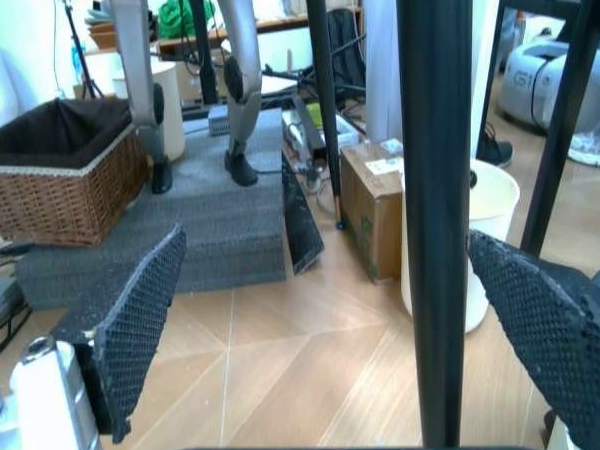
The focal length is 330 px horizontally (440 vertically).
point column 70, row 223 observed depth: 90.8 cm
foreground pick, the black table leg located at column 434, row 210 vs the cardboard box located at column 371, row 203: the black table leg
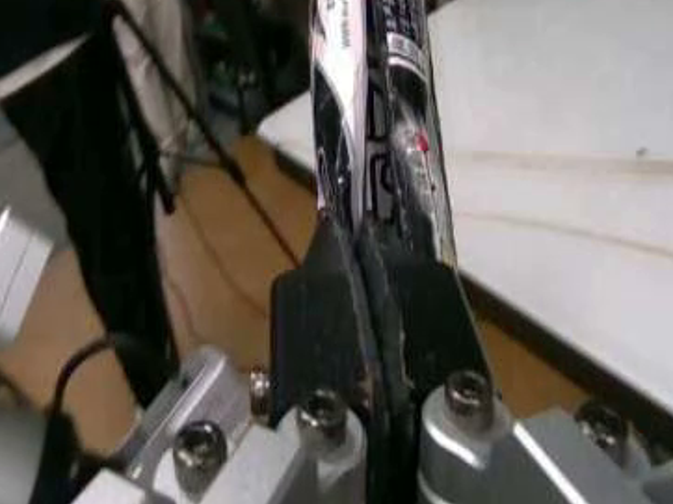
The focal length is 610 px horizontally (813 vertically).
point column 504, row 0 observed depth: 87.0 cm
foreground pick, point column 534, row 106 vs point column 666, row 131: point column 666, row 131
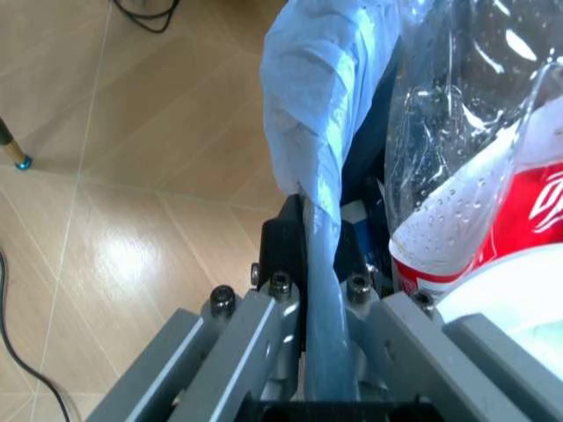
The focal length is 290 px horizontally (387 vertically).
point column 56, row 208 observed depth: 74.3 cm
foreground pick, point column 91, row 226 vs point column 252, row 176: point column 91, row 226
